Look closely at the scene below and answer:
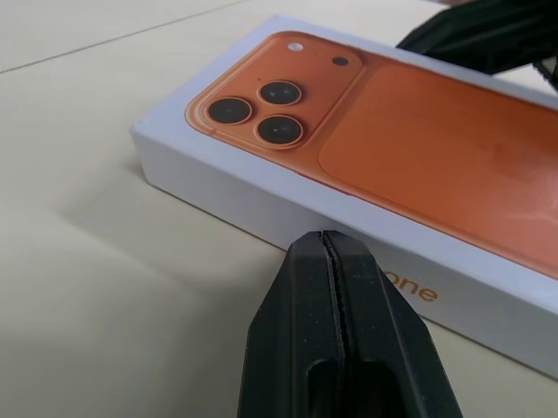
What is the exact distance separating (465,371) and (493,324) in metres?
0.014

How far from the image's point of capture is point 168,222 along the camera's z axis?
4.77 inches

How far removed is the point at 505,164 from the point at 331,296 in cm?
7.8

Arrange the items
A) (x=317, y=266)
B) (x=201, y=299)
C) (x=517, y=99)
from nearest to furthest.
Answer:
(x=317, y=266), (x=201, y=299), (x=517, y=99)

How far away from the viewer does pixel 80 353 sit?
0.087 m

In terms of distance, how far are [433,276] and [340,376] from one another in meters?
0.043

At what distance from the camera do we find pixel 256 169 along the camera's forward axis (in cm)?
10.1

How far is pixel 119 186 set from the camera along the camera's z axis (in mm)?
131

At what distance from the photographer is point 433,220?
93mm

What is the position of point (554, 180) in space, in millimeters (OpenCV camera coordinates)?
(79, -8, 106)

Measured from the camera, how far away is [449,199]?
0.098 m

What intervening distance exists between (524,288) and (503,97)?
82 millimetres

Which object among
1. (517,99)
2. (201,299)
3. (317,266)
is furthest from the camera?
(517,99)

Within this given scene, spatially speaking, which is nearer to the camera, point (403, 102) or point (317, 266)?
point (317, 266)

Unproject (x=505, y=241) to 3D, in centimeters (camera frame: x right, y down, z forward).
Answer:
(5.5, 0.8, 9.0)

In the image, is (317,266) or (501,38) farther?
(501,38)

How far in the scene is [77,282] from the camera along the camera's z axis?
10.2 centimetres

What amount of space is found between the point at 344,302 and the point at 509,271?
0.153ft

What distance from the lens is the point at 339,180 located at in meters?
0.100

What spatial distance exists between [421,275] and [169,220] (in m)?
0.077

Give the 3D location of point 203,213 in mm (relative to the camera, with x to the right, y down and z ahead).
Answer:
(-25, 2, 126)

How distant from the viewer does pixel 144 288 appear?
0.103 meters
